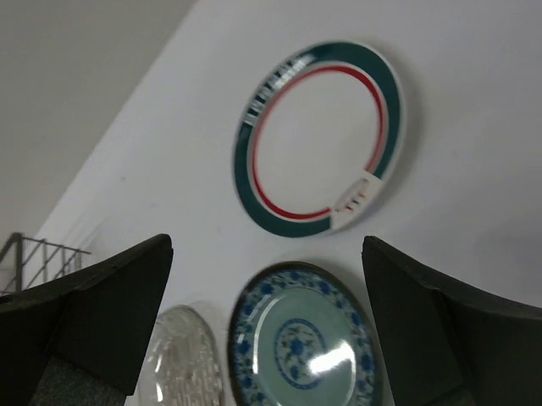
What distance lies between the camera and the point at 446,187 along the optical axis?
22.6 centimetres

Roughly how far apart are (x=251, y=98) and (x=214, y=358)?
270 mm

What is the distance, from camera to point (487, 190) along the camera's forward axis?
21.0 cm

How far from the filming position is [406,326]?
0.319ft

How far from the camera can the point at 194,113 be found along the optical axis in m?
0.45

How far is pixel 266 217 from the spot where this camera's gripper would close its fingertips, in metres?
0.16

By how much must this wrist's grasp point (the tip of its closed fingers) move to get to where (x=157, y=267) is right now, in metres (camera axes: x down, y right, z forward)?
(0.007, -0.042, -0.019)

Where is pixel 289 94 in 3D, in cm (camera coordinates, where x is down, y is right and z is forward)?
(-10.8, 1.1, 33.8)

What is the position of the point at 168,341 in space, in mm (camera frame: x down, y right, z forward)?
(166, -130, 388)

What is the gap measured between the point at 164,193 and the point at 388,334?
40.0 centimetres

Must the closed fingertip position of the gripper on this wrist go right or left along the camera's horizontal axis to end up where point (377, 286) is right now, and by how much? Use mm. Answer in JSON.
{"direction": "right", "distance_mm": 43}

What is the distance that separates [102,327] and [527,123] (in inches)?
9.70

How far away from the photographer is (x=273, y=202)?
1.040ft

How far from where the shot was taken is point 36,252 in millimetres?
771

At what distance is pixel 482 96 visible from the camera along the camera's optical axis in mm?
223

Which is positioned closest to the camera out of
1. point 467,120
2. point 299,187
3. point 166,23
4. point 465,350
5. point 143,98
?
point 465,350

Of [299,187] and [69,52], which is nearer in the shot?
[299,187]

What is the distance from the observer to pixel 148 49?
1.754 feet

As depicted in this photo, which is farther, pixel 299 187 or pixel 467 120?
pixel 299 187

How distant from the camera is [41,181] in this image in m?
0.68

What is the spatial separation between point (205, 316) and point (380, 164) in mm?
242

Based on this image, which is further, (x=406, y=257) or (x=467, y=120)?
(x=467, y=120)

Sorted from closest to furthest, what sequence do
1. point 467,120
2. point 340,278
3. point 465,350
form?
point 465,350 < point 467,120 < point 340,278

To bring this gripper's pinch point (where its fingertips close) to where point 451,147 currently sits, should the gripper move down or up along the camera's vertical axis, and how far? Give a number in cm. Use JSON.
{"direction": "up", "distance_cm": 5.6}

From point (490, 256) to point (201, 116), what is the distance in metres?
0.36

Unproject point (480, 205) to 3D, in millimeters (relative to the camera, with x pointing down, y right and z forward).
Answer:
(3, 130, 211)

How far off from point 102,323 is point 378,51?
28.3 centimetres
